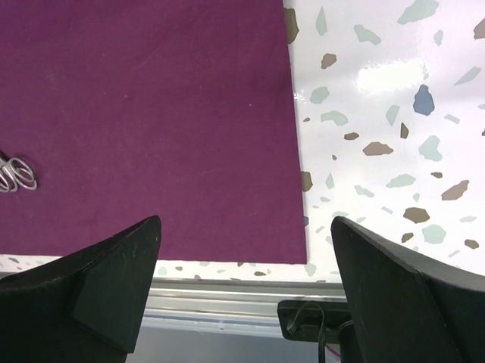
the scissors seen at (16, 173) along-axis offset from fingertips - 12.4 cm
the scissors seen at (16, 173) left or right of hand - Left
